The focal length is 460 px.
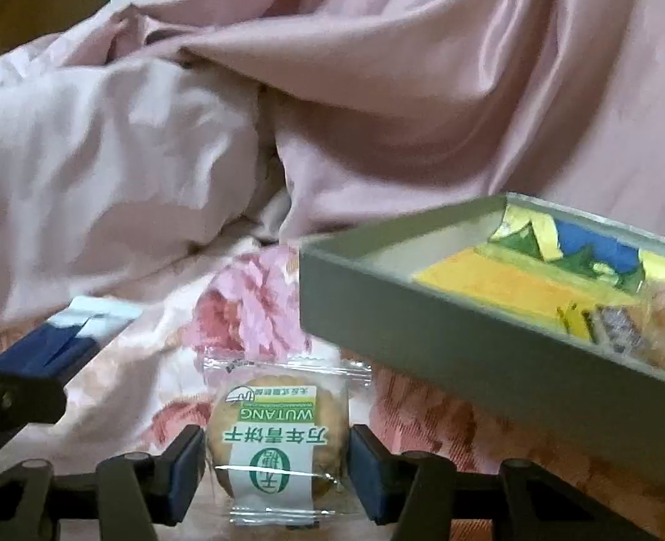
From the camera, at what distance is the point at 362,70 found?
0.32 meters

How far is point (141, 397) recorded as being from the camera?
22.4cm

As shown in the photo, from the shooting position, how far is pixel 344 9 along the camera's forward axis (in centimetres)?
43.8

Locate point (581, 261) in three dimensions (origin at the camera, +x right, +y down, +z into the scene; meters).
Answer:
(0.185, -0.011, 0.309)

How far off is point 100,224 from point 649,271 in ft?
1.27

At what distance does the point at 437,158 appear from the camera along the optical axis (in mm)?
402

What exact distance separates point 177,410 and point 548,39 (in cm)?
40.2

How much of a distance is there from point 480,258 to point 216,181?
0.20 metres

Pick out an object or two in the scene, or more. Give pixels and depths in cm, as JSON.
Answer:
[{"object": "shinier pink cover", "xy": [488, 64], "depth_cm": 34.6}, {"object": "wrapped round biscuit", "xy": [275, 441], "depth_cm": 12.0}, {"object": "shallow grey box", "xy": [457, 327], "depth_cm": 13.8}, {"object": "floral bedsheet", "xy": [243, 309], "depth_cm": 26.7}]

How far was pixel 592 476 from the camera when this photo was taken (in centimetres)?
14.2

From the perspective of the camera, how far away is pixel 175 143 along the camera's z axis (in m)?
0.32

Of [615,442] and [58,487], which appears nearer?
[58,487]

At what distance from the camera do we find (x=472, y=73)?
1.131 ft

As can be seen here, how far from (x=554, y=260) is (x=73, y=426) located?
1.066 feet

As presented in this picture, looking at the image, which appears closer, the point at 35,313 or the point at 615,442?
the point at 615,442

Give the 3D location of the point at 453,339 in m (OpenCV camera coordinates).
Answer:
(0.038, 0.021, 0.140)

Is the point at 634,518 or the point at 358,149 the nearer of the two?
the point at 634,518

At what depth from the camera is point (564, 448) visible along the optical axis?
15.2 cm
